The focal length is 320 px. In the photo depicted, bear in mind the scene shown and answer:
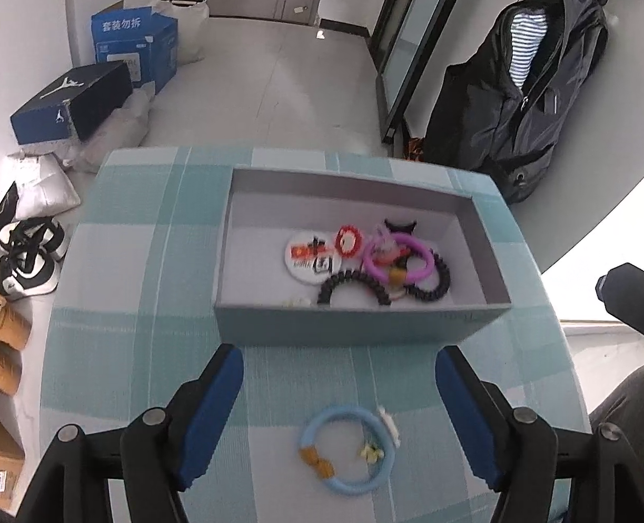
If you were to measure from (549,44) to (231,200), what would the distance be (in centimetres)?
48.6

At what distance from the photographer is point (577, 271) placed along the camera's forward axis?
0.453 metres

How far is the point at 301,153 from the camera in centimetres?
30.8

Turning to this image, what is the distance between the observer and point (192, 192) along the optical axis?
25.5 cm

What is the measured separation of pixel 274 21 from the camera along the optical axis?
1.781m

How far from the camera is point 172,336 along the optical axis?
0.190 m

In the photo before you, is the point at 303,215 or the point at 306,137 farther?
the point at 306,137

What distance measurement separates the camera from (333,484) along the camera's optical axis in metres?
0.158

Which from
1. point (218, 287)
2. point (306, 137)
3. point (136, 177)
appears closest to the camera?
point (218, 287)

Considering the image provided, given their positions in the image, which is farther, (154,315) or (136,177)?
(136,177)

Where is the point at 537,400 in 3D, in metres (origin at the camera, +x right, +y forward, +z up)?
(0.182, 0.212, -0.118)

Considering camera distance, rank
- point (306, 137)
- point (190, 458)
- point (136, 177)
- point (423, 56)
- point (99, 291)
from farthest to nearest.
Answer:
point (306, 137) > point (423, 56) > point (136, 177) > point (99, 291) > point (190, 458)

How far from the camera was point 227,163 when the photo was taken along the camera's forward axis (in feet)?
0.925

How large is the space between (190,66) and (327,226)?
145.1 centimetres

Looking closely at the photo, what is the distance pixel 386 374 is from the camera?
0.683ft

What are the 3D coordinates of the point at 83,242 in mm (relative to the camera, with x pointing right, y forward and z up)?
(-190, 207, 17)

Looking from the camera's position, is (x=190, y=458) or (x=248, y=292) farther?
(x=248, y=292)

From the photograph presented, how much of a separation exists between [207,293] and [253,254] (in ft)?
0.146

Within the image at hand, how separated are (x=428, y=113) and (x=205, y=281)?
0.898 metres

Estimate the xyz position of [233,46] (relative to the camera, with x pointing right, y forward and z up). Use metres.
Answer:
(-0.488, 1.413, 1.148)

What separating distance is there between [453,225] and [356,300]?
105 millimetres

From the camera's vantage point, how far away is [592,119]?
13.07 inches

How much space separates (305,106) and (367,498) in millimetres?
1259
